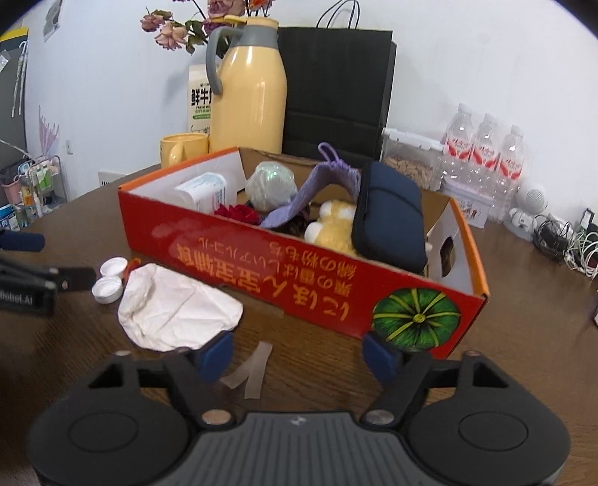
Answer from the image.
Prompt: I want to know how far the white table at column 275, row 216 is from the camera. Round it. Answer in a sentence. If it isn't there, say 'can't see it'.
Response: can't see it

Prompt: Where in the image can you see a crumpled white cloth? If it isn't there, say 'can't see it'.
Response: column 176, row 303

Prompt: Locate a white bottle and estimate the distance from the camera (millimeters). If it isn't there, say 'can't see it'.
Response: column 204, row 191, 259 millimetres

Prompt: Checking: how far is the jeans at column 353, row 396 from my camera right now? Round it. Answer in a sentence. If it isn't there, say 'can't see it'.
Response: can't see it

